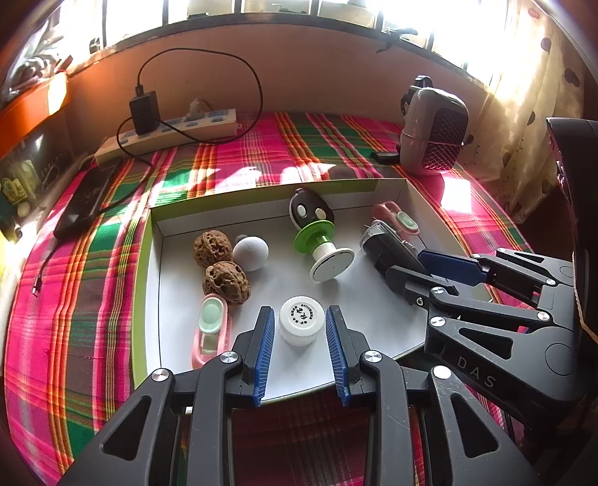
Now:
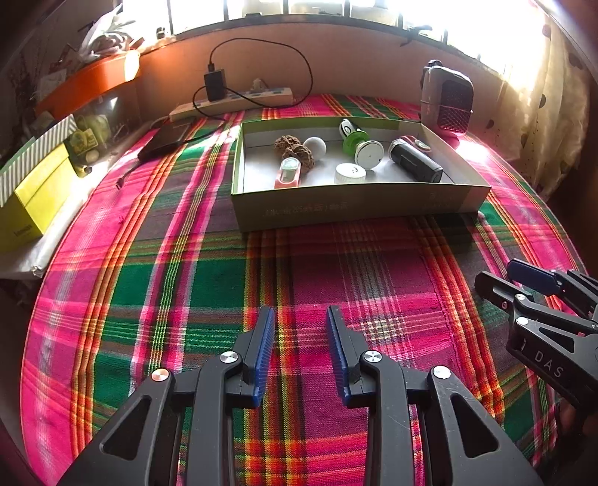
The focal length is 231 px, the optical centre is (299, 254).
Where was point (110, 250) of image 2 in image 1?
[49, 392]
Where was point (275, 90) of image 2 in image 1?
[216, 116]
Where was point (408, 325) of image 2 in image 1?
out of view
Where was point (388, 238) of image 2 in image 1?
[349, 412]
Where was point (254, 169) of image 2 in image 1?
[171, 292]
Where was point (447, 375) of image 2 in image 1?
on the gripper
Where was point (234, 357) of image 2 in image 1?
on the gripper
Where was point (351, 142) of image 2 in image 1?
[306, 241]
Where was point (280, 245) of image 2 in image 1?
hidden
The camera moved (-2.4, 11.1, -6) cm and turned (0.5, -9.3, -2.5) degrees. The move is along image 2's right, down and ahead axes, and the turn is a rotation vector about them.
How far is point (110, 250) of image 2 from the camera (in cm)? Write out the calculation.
In image 1: (49, 392)
Lens distortion: too large to triangulate
Depth ≈ 16.3 cm
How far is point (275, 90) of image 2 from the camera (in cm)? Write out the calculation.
In image 1: (216, 116)
Lens distortion: too large to triangulate
Depth ≈ 39.1 cm
